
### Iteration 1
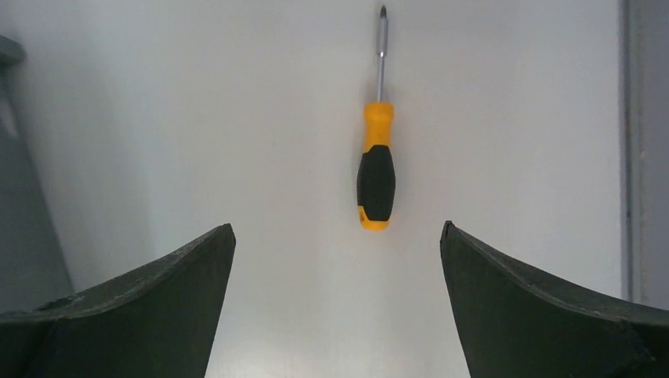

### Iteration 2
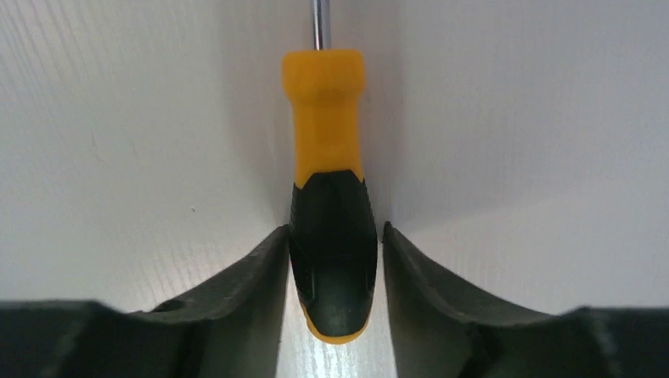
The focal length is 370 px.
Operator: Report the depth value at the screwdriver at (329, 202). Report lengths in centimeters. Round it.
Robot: It's roughly 12 cm from the lens.
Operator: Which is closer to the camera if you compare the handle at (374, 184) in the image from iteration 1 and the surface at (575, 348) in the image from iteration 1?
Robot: Pretty sure it's the surface at (575, 348) in the image from iteration 1.
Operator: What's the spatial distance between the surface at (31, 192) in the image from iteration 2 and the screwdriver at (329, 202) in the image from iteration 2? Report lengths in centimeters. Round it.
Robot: About 12 cm, straight-line.
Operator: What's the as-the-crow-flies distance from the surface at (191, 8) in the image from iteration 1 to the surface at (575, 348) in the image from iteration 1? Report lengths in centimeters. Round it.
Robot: Just about 36 cm.
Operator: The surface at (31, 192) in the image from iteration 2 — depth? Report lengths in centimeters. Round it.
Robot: Maybe 15 cm.
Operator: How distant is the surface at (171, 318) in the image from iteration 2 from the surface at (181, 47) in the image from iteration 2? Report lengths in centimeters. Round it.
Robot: Just about 10 cm.
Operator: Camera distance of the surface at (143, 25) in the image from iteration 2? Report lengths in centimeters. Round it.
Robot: Roughly 12 cm.
